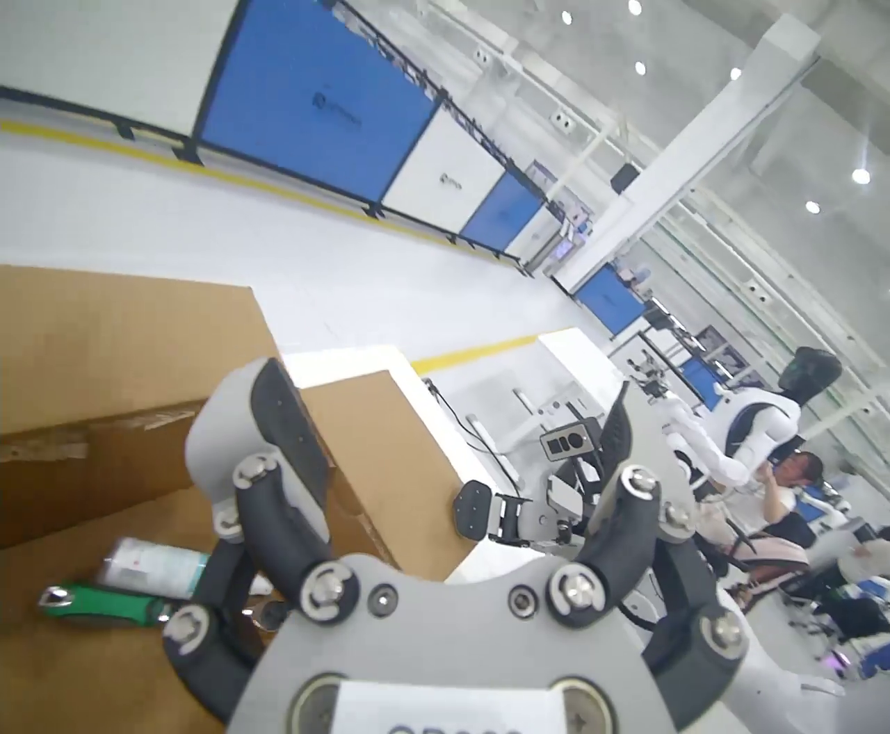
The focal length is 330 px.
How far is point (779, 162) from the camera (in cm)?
514.1
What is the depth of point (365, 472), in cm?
31.0
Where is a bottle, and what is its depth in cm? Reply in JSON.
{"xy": [143, 566], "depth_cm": 25.3}
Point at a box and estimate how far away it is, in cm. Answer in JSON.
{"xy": [112, 365], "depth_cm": 22.0}
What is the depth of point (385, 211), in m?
3.208
